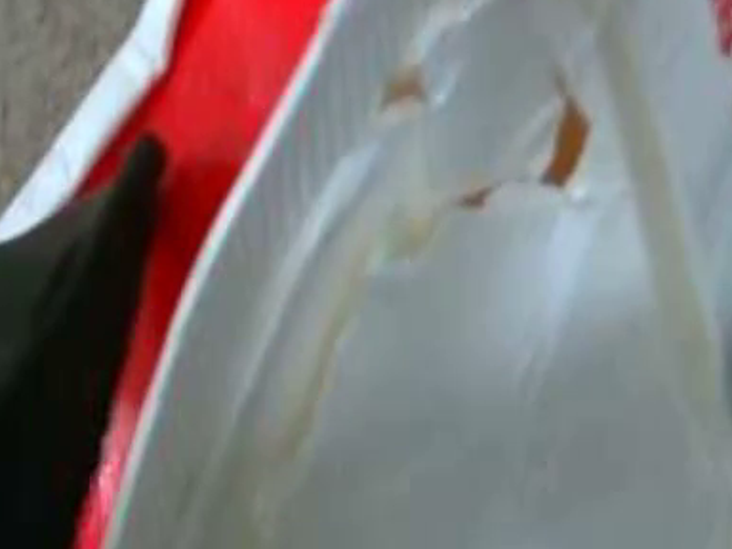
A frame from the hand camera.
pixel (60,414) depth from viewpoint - 10.1 cm
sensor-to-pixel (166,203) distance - 13.5 cm
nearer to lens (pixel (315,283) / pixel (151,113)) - pixel (315,283)
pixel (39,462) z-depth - 9.7 cm
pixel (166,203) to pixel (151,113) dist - 1.1 cm
